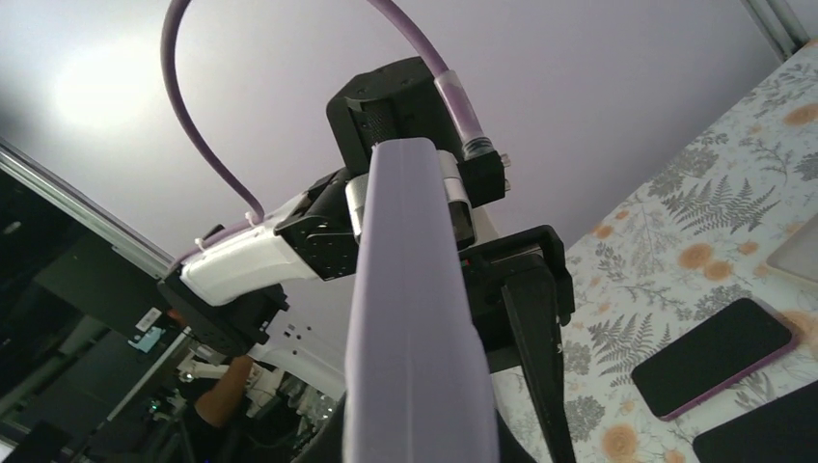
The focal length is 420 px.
For my lab report, what is the width of the purple case @ column 715, row 357 in cm? Number only.
6.9
From the image, estimate how long the purple case @ column 715, row 357 really is. Measure in cm. Number only.
14.9
